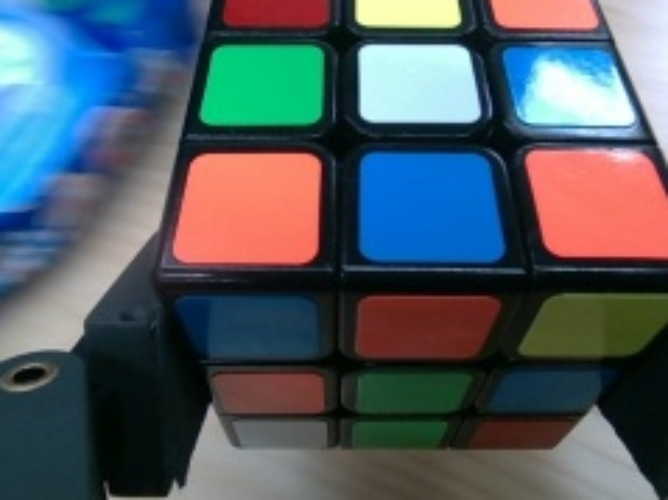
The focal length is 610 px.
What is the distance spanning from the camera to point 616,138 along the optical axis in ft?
0.23

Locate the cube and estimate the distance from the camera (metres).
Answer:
(426, 180), 0.068 metres

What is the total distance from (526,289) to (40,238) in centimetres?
15.4

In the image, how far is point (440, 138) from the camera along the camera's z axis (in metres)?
0.07

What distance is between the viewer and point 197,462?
140 mm

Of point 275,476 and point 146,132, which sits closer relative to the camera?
point 275,476

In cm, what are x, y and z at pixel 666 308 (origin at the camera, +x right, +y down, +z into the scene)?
(3.7, 0.6, 6.6)

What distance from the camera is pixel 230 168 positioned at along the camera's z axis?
7.0 cm

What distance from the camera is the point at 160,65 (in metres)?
0.21

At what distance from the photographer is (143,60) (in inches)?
8.22

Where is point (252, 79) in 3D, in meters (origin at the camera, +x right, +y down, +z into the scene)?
(-0.010, -0.022, 0.076)

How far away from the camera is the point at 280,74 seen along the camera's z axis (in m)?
0.08

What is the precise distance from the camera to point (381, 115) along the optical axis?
0.239 ft

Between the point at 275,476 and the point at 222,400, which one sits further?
the point at 275,476

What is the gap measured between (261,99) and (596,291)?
4.5 cm

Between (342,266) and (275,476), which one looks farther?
(275,476)

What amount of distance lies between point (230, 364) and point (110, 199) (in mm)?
134

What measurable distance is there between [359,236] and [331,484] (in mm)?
86
